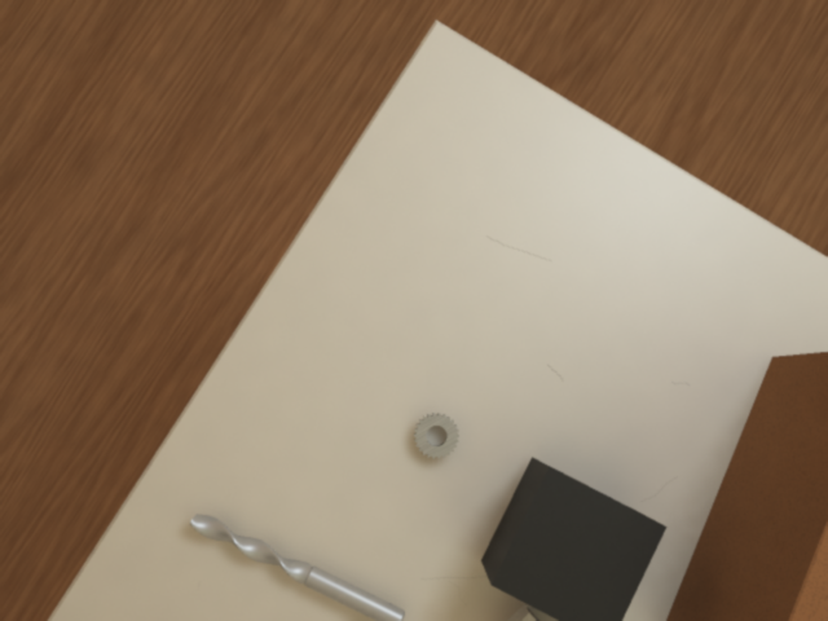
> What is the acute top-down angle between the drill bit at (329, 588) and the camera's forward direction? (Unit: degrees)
67
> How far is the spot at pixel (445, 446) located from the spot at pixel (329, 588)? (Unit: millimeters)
94
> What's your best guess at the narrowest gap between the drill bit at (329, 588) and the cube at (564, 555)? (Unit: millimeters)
47
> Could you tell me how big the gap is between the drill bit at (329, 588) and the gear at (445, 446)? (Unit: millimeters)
77
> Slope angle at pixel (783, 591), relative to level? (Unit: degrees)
90
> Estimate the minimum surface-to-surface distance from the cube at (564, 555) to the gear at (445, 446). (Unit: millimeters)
39
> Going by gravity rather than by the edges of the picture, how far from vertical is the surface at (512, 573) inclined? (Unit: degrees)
90
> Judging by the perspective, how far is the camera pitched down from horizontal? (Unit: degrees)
85
